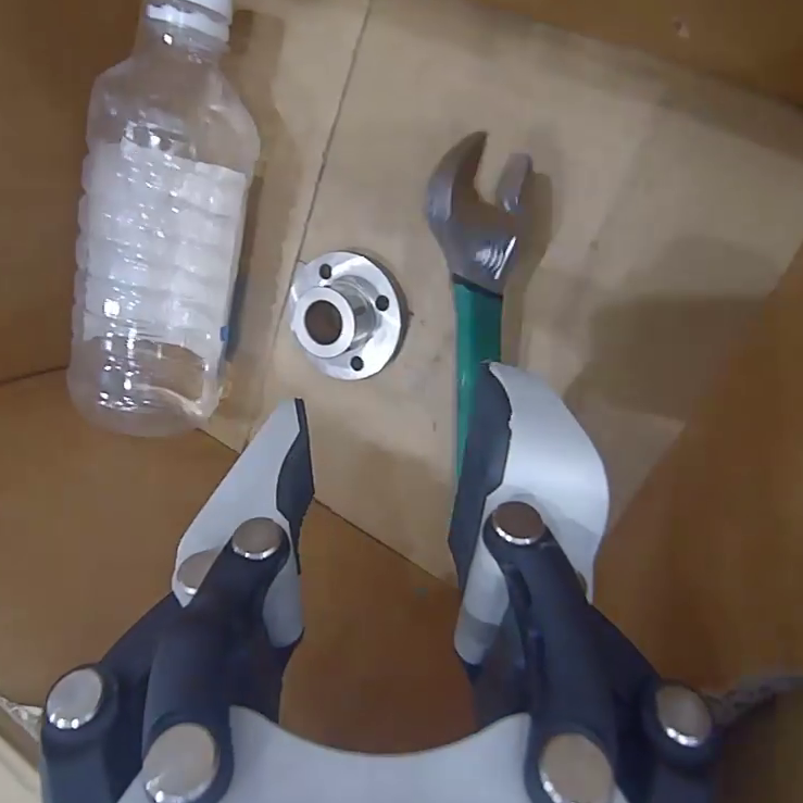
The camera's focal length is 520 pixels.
Query: Set the gripper width for the round metal flange seen at (350, 313): how wide is it? I need it in inches.
Result: 1.9
Query: Ranking the round metal flange seen at (350, 313) and the green-handled wrench seen at (476, 290) by distance from the camera, which comes out farther?
Result: round metal flange
